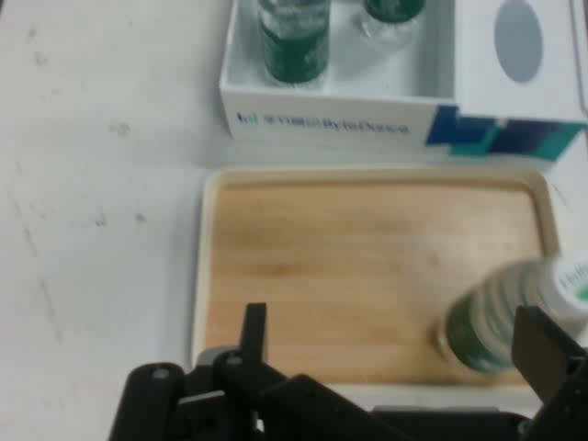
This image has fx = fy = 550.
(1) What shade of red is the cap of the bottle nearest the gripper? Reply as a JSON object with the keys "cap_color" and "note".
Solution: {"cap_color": "white with a green mark", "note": "The cap is not red."}
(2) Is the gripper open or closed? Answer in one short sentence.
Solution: The gripper is open.
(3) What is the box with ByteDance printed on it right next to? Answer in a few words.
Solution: Next to the wooden tray
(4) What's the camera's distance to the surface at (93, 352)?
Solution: 0.466 meters.
